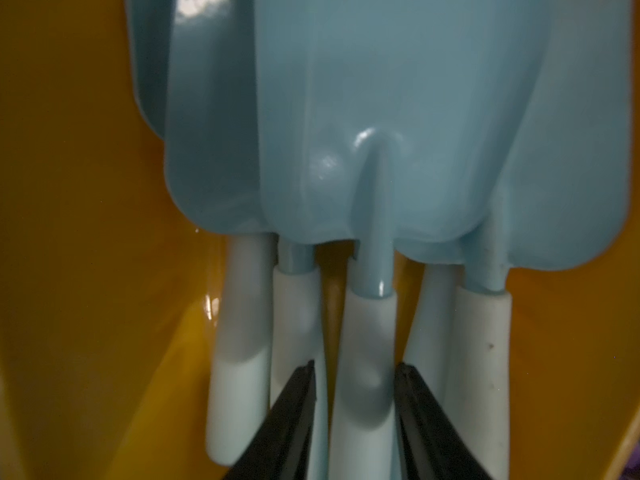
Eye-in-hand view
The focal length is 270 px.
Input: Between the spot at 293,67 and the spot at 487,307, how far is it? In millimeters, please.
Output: 85 mm.
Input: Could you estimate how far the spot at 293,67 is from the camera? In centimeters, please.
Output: 6.1 cm.
